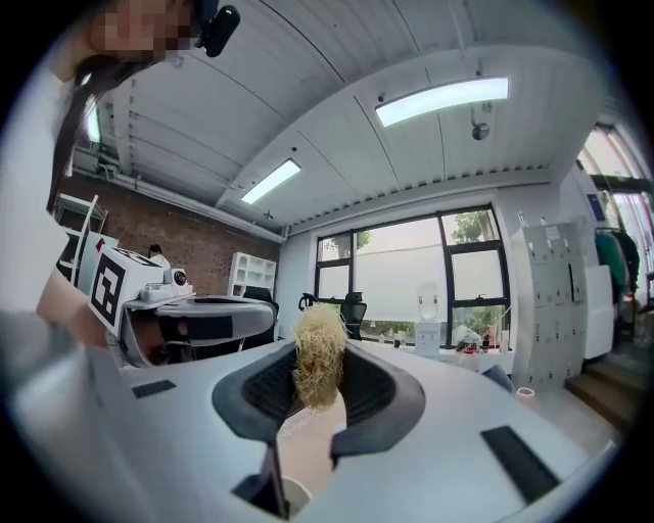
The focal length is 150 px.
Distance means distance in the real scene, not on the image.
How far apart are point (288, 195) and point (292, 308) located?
2.340 metres

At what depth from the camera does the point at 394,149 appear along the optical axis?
154.8 cm

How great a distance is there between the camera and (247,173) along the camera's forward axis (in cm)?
183.0

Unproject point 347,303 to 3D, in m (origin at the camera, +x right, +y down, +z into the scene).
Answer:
(0.417, 0.655, 2.497)

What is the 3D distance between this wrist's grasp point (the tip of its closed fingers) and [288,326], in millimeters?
3498

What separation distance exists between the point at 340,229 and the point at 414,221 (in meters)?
1.468

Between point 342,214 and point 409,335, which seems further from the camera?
point 342,214

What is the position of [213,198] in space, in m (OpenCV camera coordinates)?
(-2.172, -1.308, 2.541)

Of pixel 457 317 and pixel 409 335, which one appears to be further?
pixel 409 335

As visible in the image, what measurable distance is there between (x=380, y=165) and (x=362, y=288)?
2076mm

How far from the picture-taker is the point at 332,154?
1.744 m

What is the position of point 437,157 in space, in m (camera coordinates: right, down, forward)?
(1.510, -1.403, 1.503)

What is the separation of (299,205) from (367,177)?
4.699 ft

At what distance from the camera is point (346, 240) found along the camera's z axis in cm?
323.0

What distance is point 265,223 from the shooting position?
3.658 meters

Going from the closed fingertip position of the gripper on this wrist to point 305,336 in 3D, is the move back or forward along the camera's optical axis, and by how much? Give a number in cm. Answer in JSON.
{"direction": "back", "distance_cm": 2.2}

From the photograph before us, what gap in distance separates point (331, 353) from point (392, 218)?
2.945 m

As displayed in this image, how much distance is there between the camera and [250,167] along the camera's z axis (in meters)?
1.720

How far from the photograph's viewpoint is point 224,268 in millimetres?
2852

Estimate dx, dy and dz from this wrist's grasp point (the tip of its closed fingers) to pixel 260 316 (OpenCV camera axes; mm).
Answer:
(-45, -10, 13)

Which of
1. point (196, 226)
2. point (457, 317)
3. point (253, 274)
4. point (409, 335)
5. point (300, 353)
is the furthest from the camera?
point (253, 274)

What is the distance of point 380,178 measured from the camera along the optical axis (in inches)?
81.45

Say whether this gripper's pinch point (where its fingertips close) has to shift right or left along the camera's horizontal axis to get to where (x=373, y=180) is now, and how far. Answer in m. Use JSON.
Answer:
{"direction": "right", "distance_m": 0.787}

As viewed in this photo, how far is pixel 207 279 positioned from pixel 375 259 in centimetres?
322.0

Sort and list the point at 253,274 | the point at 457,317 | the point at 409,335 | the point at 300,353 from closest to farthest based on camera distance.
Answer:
the point at 300,353 → the point at 457,317 → the point at 409,335 → the point at 253,274

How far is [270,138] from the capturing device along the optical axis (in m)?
1.467
